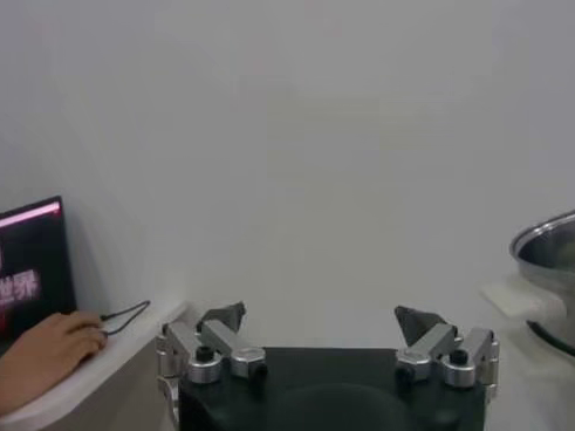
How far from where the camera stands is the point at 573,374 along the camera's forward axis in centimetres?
31.4

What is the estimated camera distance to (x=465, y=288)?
0.634 metres

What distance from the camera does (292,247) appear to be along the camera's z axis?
680mm

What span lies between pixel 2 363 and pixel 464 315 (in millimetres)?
647

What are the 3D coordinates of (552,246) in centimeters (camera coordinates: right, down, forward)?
(31.0, 3.6, 43.3)

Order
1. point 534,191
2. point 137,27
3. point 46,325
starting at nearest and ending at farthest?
1. point 46,325
2. point 534,191
3. point 137,27

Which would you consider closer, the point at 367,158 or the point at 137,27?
the point at 367,158

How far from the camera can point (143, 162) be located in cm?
71.3

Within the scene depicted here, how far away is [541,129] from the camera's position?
585 mm

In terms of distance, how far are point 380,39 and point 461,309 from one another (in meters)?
0.469

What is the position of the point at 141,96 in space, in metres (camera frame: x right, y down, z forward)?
(-0.261, -0.212, 0.700)

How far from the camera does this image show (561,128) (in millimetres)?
579

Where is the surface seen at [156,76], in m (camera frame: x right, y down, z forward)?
(-0.231, -0.245, 0.691)

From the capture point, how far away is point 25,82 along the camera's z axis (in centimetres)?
73.7

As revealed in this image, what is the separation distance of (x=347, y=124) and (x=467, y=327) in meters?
0.399

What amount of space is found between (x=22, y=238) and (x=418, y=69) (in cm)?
76.3

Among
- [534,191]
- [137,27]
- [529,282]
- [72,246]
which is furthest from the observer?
[72,246]

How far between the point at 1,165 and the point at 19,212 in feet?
0.358

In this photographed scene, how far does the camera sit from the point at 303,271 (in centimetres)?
68.0

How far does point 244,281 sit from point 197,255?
0.099 m

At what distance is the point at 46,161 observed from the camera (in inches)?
29.46

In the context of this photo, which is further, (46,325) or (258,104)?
(258,104)

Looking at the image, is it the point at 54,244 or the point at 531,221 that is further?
the point at 54,244
